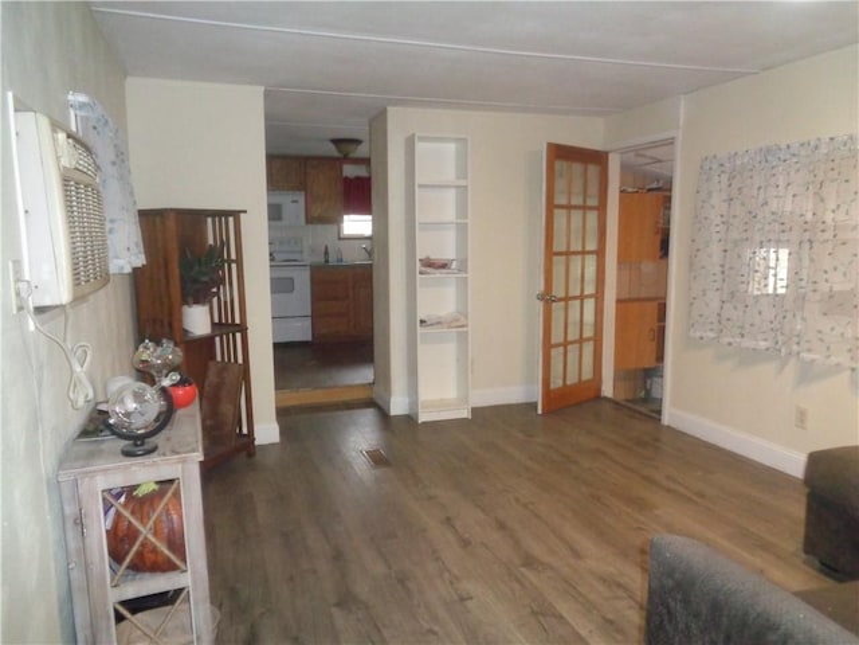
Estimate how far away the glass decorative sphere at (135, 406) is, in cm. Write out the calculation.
Endpoints: (107, 406), (162, 406)
True span ≈ 16.9 cm
Span in the image = 162 - 107 = 55 px
Focal length ≈ 580 px
Distance = focal length * true span / span in the image = 580 * 16.9 / 55 = 178.2 cm
